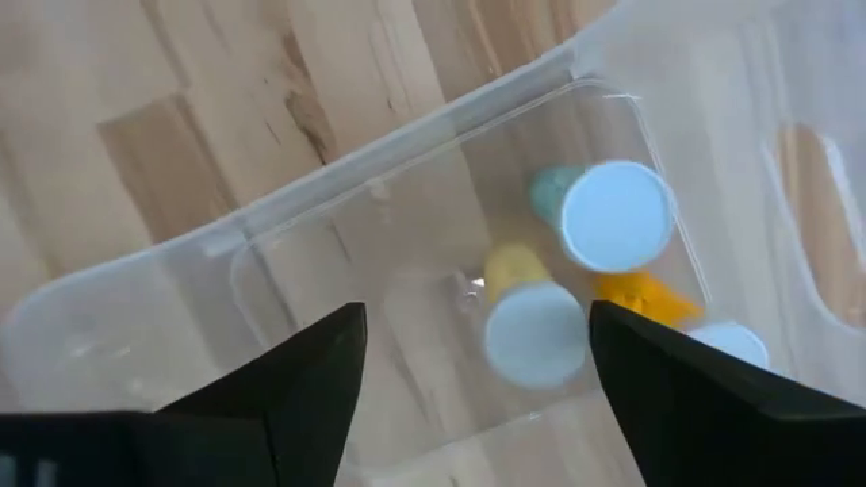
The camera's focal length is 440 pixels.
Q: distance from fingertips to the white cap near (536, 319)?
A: It's 0.013 meters.
